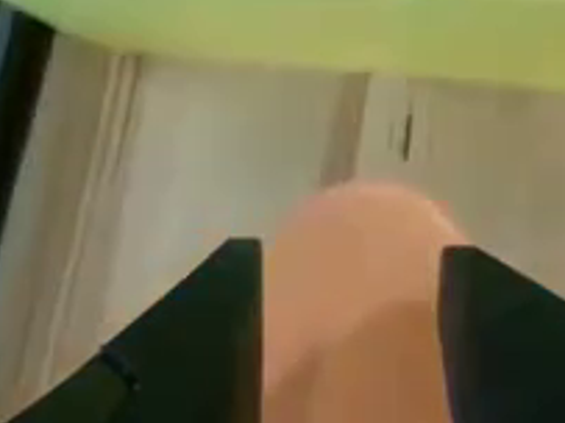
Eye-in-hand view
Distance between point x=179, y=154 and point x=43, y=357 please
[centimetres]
6.4 cm
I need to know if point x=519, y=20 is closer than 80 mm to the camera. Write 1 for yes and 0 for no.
0
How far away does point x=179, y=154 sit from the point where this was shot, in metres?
About 0.242 m from the camera.
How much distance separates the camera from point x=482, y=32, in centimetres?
It's about 18.4 cm away.
